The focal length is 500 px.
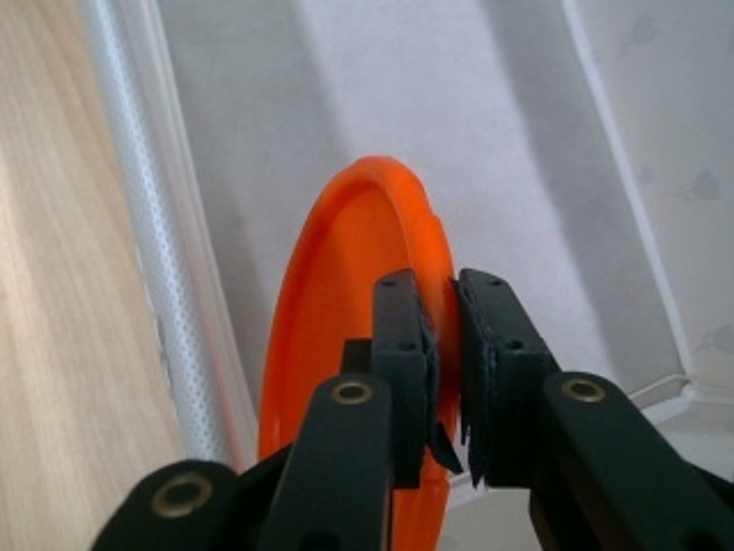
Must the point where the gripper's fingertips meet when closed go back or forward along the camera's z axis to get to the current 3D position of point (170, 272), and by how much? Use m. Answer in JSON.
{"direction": "back", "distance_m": 0.032}

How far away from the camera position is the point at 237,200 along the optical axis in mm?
279

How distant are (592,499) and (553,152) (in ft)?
0.986

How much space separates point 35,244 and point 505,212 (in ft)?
0.848

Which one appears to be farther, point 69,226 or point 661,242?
point 661,242

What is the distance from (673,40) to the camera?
0.274 m

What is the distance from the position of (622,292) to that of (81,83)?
0.339 meters

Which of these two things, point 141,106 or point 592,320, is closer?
point 141,106

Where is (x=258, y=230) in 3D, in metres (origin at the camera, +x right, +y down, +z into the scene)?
(-0.060, -0.025, 0.279)

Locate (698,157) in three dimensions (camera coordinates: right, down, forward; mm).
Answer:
(192, -69, 277)

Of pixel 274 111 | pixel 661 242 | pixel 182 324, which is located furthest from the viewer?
pixel 661 242

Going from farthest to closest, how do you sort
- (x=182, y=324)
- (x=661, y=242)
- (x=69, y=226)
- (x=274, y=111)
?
1. (x=661, y=242)
2. (x=274, y=111)
3. (x=69, y=226)
4. (x=182, y=324)

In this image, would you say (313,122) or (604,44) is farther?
(604,44)

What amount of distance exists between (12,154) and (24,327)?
0.088m

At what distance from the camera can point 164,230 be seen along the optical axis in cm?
8.1

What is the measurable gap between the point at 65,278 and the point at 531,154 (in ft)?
0.902

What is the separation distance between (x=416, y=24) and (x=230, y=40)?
11.5cm

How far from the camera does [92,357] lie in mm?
255

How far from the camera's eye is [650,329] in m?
0.311

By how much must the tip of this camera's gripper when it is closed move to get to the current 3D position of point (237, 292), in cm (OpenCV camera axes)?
(-8.5, 0.1, 16.0)

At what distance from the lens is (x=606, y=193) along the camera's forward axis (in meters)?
0.320

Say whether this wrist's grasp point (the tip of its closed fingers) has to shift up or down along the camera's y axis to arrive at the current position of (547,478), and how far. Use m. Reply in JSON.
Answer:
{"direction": "down", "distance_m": 0.021}

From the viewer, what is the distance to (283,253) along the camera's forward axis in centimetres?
27.9

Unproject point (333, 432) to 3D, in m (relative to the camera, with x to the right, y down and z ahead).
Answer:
(-0.004, 0.020, 0.063)

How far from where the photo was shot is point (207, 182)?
0.277 m

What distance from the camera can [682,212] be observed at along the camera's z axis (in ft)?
0.964

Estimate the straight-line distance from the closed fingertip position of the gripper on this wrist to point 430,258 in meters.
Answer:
0.014
